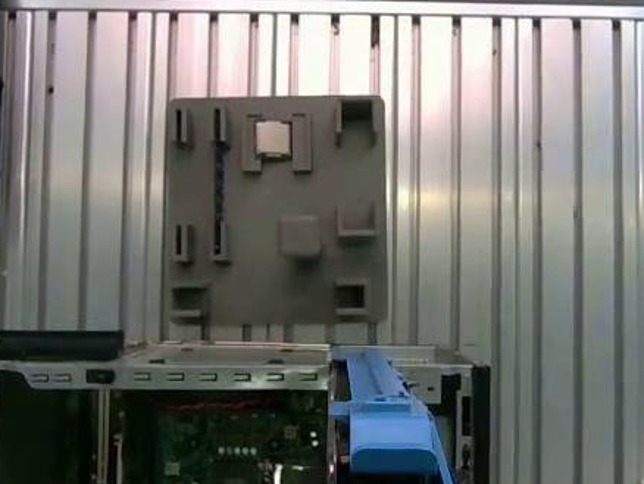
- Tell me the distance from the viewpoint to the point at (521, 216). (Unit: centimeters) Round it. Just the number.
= 56
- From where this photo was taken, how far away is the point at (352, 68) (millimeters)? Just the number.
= 581
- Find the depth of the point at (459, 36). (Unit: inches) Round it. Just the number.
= 23
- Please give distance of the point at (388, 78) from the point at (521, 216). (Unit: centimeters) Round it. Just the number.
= 19
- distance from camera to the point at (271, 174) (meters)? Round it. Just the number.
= 0.56
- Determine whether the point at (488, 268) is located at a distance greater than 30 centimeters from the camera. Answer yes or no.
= yes
